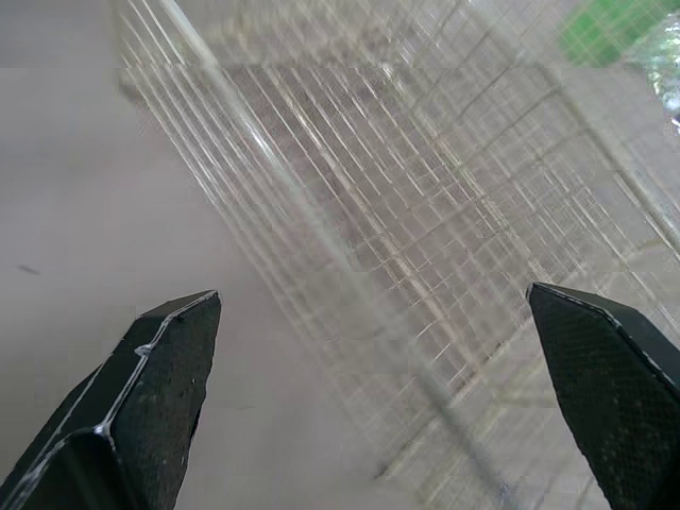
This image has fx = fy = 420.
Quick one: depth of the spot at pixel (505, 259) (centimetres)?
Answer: Roughly 26.9 cm
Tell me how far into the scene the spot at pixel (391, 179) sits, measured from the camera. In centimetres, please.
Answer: Roughly 25.8 cm
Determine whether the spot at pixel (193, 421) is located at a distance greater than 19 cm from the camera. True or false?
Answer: False
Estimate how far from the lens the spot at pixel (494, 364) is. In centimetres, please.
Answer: Roughly 23.4 cm
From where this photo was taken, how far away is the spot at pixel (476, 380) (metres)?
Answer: Roughly 0.225 m
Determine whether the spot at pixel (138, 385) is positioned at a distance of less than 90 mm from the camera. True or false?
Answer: True
